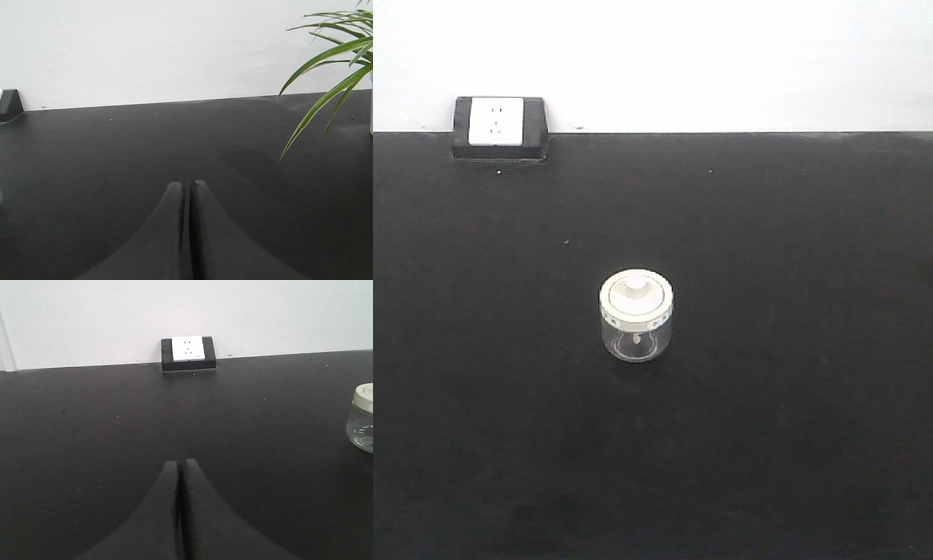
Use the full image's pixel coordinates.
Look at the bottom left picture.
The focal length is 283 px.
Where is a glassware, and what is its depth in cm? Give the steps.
Position in the image: (363, 417)
Opposite edges: (359, 385), (359, 448)
Span in the image = 448 − 385 = 63 px
Actual span ≈ 8.8 cm
Distance = focal length × actual span / span in the image = 283 × 8.8 / 63 = 39.5 cm
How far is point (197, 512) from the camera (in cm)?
7.7
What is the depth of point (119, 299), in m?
0.762
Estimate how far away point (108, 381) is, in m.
0.712
